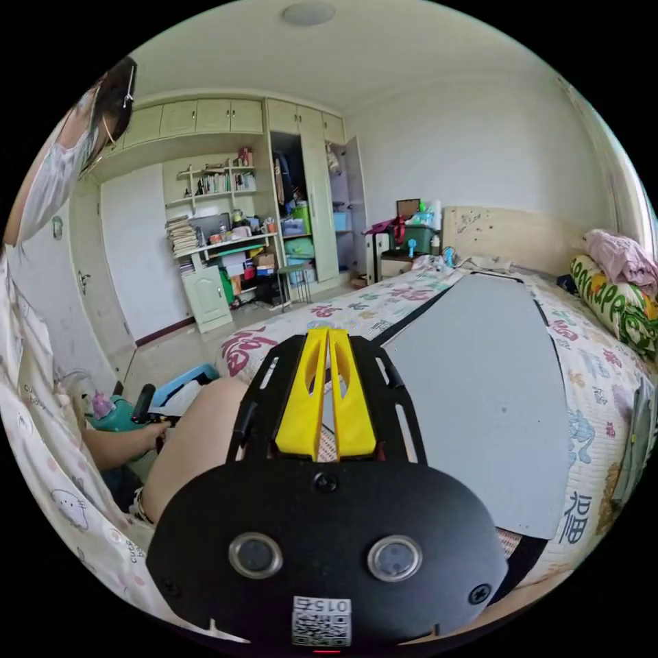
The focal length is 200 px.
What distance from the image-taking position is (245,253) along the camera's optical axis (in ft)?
11.541

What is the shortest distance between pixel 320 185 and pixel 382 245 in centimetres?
189.0

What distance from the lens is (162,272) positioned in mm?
2899

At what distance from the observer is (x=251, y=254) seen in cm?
354.2

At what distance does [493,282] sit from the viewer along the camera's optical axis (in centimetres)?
151.0

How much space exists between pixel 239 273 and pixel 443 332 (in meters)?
3.686

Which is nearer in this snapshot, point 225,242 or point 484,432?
point 484,432

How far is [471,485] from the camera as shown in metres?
0.250

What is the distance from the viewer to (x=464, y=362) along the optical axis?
56.8 cm

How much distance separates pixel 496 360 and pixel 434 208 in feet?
11.454

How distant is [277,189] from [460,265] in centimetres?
338.6

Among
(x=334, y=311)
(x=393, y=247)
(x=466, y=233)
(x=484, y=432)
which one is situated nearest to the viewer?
(x=484, y=432)

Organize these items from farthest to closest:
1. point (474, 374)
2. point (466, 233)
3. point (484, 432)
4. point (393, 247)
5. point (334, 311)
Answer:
1. point (393, 247)
2. point (466, 233)
3. point (334, 311)
4. point (474, 374)
5. point (484, 432)

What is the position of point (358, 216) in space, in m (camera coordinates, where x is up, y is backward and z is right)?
(2.814, -4.066, 0.751)

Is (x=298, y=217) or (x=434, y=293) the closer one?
(x=434, y=293)

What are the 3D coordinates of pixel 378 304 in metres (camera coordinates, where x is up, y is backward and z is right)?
(0.197, -1.197, 0.327)

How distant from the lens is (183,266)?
261.5 centimetres

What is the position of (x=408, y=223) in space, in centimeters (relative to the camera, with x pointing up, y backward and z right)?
(193.2, -287.5, 142.6)

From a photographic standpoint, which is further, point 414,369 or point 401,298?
point 401,298

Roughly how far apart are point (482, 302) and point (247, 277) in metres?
3.807

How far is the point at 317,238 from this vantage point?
12.459ft

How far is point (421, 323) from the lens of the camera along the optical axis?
867mm

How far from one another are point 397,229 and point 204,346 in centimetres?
379.0
